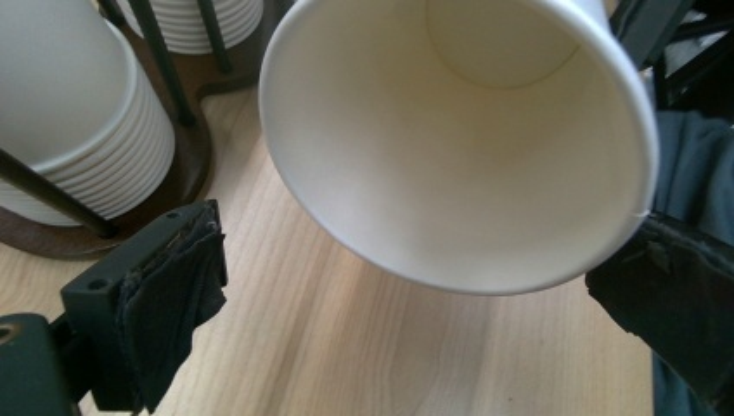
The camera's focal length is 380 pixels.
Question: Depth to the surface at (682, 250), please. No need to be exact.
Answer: 6 centimetres

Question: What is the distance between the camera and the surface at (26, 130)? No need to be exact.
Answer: 11 centimetres

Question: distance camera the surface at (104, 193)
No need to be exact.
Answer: 15 centimetres

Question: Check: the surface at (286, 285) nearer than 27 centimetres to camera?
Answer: yep

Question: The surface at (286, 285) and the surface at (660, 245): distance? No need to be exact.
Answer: 15 centimetres

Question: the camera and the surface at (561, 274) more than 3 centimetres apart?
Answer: yep

